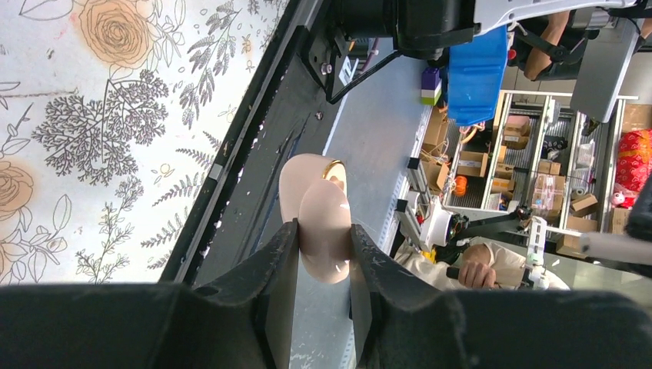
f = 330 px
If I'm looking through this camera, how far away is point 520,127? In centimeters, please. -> 395.5cm
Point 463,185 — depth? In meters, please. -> 3.903m
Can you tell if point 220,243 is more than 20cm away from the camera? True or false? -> True
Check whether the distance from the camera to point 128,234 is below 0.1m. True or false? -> False
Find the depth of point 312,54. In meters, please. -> 0.356m
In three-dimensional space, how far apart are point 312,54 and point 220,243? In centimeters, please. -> 21.8cm
